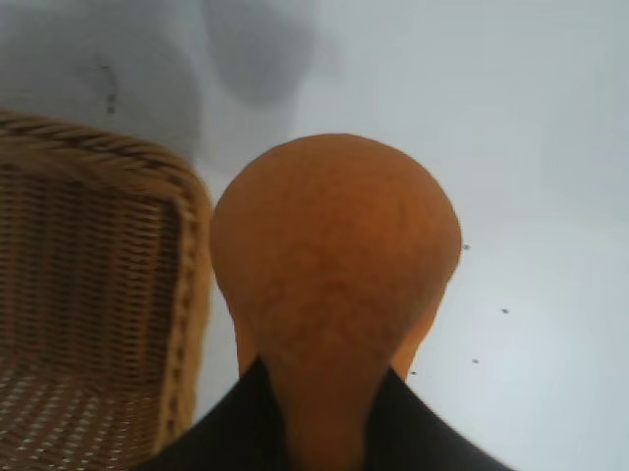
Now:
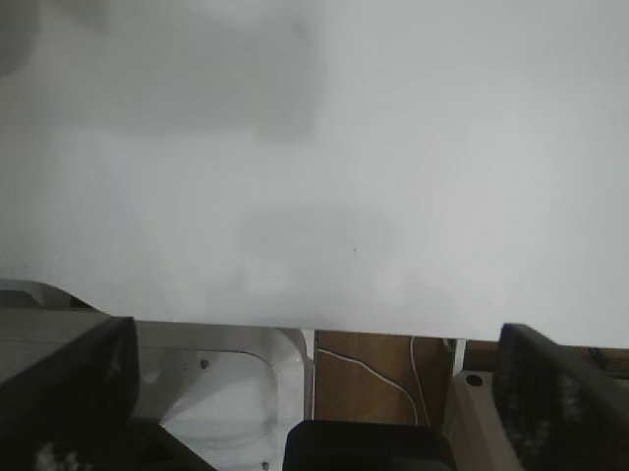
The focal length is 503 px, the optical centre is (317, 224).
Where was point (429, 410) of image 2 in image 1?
out of view
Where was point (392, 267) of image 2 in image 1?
out of view
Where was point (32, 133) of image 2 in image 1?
out of view
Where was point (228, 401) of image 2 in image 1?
out of view
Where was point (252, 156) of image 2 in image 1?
out of view
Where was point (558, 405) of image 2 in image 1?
on the gripper
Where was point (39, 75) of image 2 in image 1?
out of view
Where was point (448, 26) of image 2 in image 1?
out of view
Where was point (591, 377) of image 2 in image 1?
on the gripper
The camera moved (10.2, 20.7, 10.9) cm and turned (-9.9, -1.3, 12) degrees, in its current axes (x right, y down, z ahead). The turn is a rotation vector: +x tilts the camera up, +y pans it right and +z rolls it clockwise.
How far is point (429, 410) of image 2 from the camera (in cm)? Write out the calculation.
In image 1: out of view, so can't triangulate
Depth by eye ≈ 78.7 cm
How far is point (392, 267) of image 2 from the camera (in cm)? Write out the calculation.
In image 1: out of view, so can't triangulate
Depth by eye ≈ 27.4 cm
